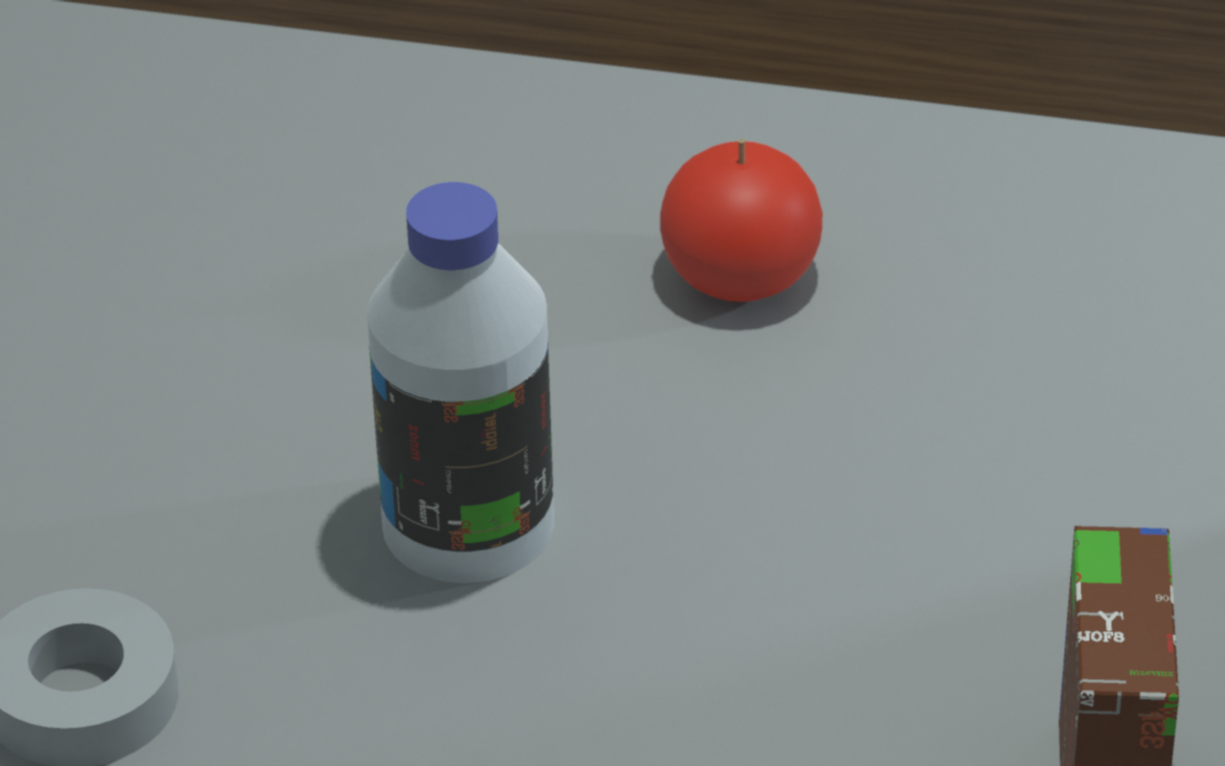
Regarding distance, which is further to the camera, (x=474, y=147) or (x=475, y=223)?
(x=474, y=147)

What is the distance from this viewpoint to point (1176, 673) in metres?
1.27

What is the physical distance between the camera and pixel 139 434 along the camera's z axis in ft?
4.89

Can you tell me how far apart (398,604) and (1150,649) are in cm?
28.2

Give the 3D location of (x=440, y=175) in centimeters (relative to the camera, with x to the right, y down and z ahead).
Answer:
(-6.6, -8.0, 159.8)

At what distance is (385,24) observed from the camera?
110.74 inches

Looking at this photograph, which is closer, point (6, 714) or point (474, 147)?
point (6, 714)

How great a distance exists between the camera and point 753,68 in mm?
2770

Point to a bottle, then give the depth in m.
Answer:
(461,395), 1.373 m

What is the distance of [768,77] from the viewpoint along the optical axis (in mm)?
2762

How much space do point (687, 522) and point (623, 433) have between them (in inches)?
2.04

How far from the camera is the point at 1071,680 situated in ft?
4.30

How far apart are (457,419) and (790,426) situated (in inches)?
6.22

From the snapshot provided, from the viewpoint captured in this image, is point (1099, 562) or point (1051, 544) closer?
point (1099, 562)

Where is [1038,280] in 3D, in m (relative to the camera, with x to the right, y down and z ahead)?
(0.159, -0.038, 1.546)

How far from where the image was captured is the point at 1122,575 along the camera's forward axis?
1.30 meters

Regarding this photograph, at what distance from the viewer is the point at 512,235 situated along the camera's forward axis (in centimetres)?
157.1

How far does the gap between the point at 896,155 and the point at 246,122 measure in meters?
0.26
